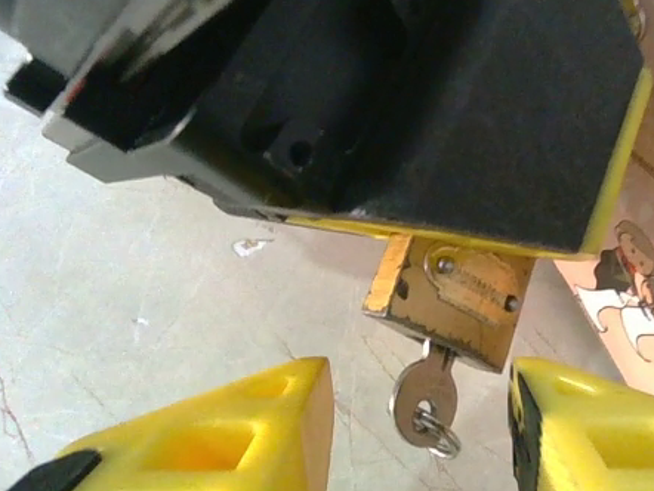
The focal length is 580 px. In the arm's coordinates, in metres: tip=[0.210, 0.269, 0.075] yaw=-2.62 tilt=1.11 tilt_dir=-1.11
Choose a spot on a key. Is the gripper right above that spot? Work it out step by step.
Key: pixel (423, 404)
Where the gripper would land: (416, 400)
Error right in the image ≈ 0.001 m
Error up in the image ≈ 0.000 m
Image right, in the arm's axes = (cos(yaw), sin(yaw)) = (cos(-2.62), sin(-2.62)) = (-0.867, -0.498)
Image up, in the arm's axes = (-sin(yaw), cos(yaw)) = (0.498, -0.867)
Move = error right * image right + error up * image up = 0.001 * (-0.867, -0.498) + 0.000 * (0.498, -0.867) = (-0.001, 0.000) m
New position = tip + move = (0.210, 0.269) + (-0.001, 0.000) = (0.209, 0.269) m
Length of the move = sqrt((-0.001)^2 + 0.000^2) = 0.001 m
Lined up (within 0.02 m)? 0.001 < 0.02, so yes
